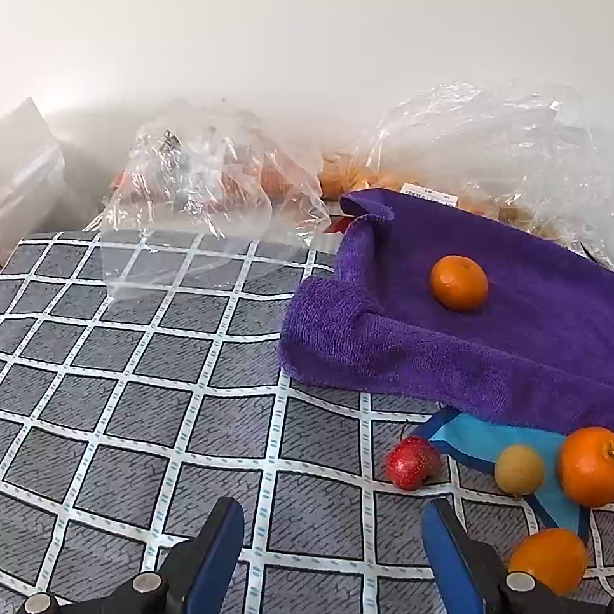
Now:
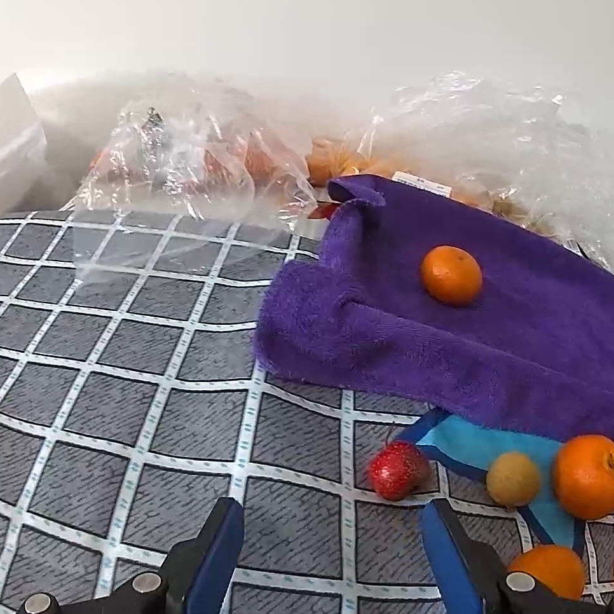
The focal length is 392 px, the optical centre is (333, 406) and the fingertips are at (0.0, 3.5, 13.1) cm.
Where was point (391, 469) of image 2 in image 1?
[405, 461]
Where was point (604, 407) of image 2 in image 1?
[606, 402]
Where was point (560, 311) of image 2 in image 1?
[565, 314]
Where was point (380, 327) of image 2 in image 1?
[393, 334]
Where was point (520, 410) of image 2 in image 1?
[525, 407]
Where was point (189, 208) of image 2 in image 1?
[210, 227]
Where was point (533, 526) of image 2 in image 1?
[539, 513]
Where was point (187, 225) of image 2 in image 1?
[209, 243]
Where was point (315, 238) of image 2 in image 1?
[330, 252]
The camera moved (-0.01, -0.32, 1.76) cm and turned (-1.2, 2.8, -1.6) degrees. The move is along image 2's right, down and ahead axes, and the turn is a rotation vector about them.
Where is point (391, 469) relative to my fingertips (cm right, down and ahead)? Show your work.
Match in image 1: (405, 461)
Lens distortion: small
With the camera's turn undone = (405, 461) rotated by (1.2, -2.8, 1.6) degrees = (384, 454)
Parallax in y = 454 − 469 = -15 px
Pixels from centre = 454 − 406 = 48 px
Depth = (focal length × move down − pixels from centre × move ahead) / parallax = (392 × (-0.32) − 48 × 1.76) / (-15) = (-125.44 − 84.48) / (-15) = -209.92 / (-15) = 14.0 cm
Right of the camera = (x − centre x) × depth / focal length = (391 − 333) × 14.0 / 392 = 2.1 cm
Down from the camera = (y − centre y) × depth / focal length = (469 − 406) × 14.0 / 392 = 2.2 cm
Offset = (right, down, depth) − fingertips = (2.1, 2.2, 14.0) − (0.0, 3.5, 13.1) = (2.1, -1.3, 0.9) cm
Between the fingers? maybe
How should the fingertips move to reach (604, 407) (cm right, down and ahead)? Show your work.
Match in image 1: (606, 402)
Lens distortion: noticeable, but triangulation still works here
With the camera's turn undone = (606, 402) rotated by (1.2, -2.8, 1.6) degrees = (579, 401)
Parallax in x = 579 − 604 = -25 px
Pixels from centre = 579 − 333 = 246 px
Depth = (focal length × move right − pixels from centre × move ahead) / parallax = (392 × (-0.01) − 246 × 1.76) / (-25) = (-3.92 − 432.96) / (-25) = -436.88 / (-25) = 17.5 cm
Right of the camera ≈ 14.6 cm
Down from the camera ≈ 0.0 cm
Offset = (right, down, depth) − fingertips = (14.6, 0.0, 17.5) − (0.0, 3.5, 13.1) = (14.6, -3.5, 4.4) cm
Between the fingers? no
